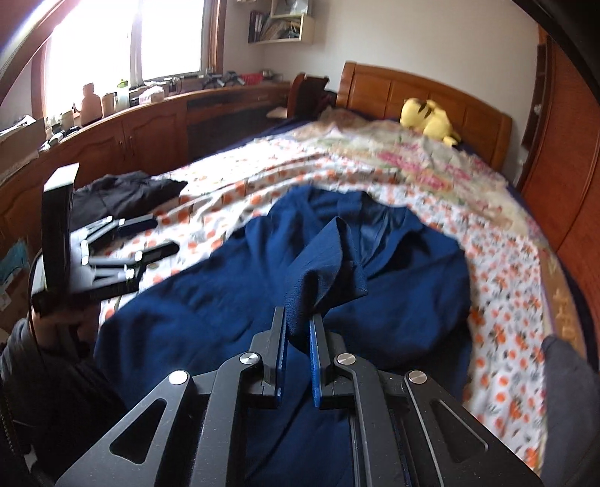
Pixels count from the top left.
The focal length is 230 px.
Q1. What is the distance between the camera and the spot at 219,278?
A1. 0.324 m.

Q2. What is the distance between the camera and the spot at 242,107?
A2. 1.382 m.

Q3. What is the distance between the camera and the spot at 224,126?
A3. 1.352 m.

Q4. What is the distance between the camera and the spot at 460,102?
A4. 1.178 m.

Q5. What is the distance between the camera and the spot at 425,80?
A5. 1.224 m.

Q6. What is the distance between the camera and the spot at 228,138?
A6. 1.441 m.

